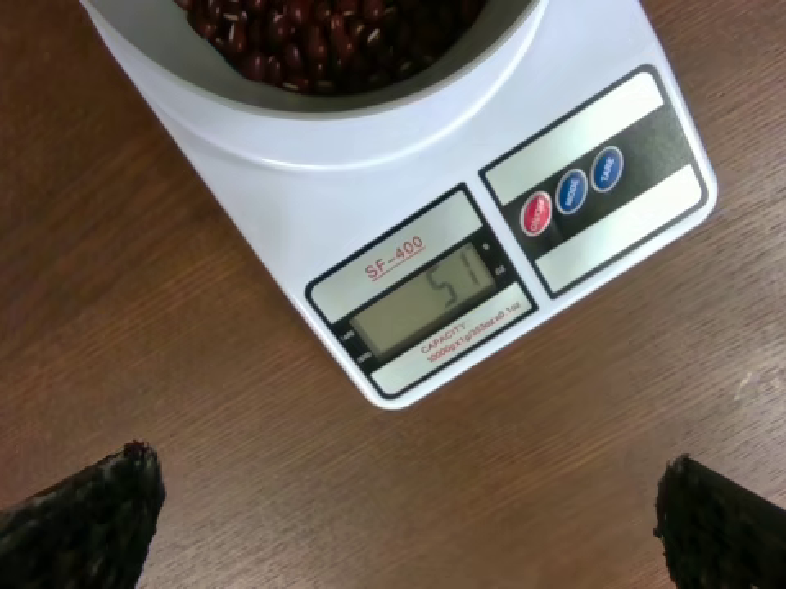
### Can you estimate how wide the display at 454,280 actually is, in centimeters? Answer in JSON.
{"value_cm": 1.8}

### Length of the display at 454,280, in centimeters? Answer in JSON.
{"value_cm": 5.2}

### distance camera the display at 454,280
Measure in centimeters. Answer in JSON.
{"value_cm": 19.4}

